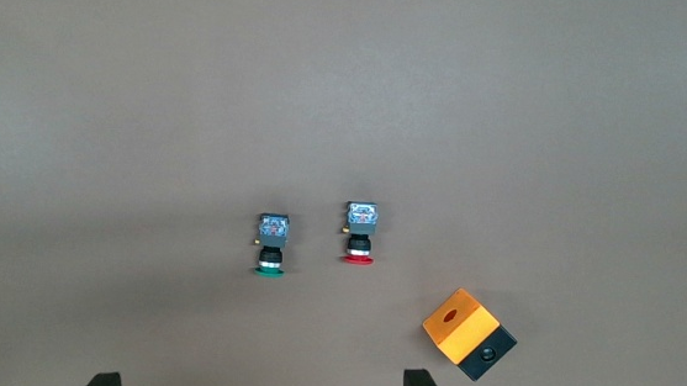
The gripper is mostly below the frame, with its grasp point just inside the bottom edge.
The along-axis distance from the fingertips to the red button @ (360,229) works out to 0.427 metres.
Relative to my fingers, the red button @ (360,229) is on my right.
